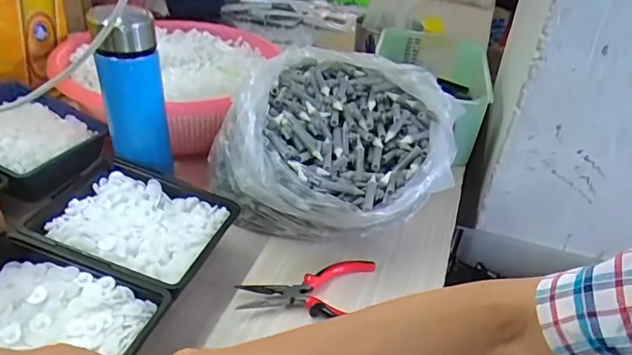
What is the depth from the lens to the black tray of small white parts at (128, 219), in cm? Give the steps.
Edge pixels: (17, 228), (239, 207)
Physical size parallel to the image plane: about 22.7 cm
Apparent size = sqrt((239 - 17)^2 + (228 - 207)^2) = 223 px
Focal length: about 500 px
Depth = focal length * physical size / apparent size = 500 * 22.7 / 223 = 50.9 cm
